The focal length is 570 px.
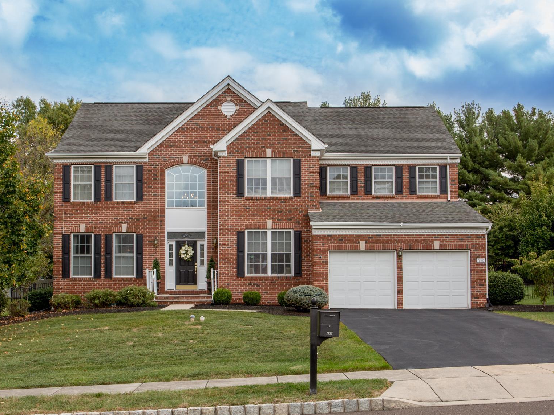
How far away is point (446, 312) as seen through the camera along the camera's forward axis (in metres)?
19.2

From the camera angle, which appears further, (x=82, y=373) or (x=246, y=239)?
(x=246, y=239)

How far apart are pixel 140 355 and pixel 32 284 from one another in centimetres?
2274

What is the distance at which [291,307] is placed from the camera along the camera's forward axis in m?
20.2

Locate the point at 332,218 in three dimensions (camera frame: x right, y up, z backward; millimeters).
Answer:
(1992, -419, -20979)

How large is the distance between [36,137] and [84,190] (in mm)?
15433

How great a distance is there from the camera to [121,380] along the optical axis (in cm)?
999

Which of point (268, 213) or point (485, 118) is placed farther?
point (485, 118)

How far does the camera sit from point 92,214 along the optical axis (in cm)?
2302

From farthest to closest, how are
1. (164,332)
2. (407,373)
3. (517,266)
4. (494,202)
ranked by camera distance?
(494,202)
(517,266)
(164,332)
(407,373)

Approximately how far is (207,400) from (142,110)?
20342 mm

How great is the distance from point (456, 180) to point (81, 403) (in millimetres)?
19413

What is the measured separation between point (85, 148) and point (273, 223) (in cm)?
842

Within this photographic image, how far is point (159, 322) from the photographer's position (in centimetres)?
1651

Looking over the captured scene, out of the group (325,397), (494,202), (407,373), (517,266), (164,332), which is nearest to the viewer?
(325,397)

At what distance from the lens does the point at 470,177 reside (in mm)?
43868

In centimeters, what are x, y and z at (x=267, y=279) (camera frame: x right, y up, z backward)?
(-38, -273, -2181)

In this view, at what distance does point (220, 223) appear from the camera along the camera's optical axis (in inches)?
865

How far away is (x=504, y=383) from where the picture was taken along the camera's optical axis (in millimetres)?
9370

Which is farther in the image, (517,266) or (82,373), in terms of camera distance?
(517,266)

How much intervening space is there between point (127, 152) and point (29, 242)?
6.47 meters

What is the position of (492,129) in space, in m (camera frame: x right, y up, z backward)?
(17.48, 6.34, -47.84)

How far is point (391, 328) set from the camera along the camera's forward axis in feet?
50.1
